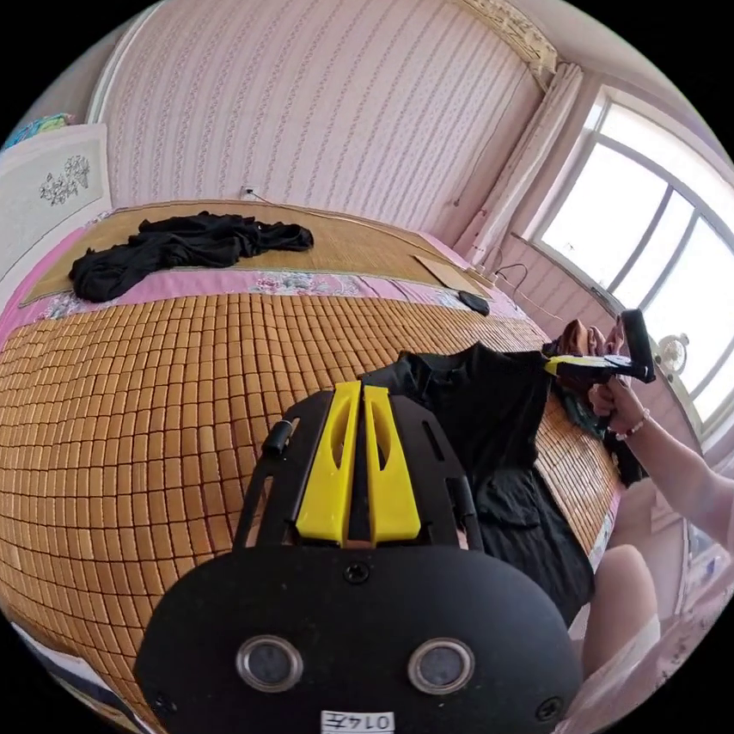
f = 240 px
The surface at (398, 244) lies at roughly 1.3 m from the camera.
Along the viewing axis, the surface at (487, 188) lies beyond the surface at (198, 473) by 1.4 m.
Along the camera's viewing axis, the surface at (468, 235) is 1.9 m out.
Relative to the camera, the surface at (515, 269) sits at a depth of 1.8 m.
